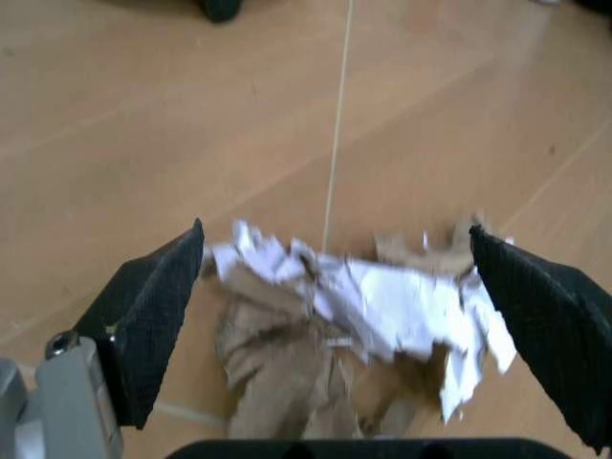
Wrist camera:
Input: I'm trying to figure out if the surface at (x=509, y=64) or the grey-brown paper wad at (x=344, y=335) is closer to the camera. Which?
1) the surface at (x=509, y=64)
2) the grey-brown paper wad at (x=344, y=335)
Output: 2)
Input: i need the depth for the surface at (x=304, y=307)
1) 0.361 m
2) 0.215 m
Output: 2)
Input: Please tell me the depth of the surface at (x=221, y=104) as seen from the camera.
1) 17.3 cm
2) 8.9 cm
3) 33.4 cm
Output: 3)
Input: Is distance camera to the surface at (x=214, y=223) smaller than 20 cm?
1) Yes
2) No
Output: 2)
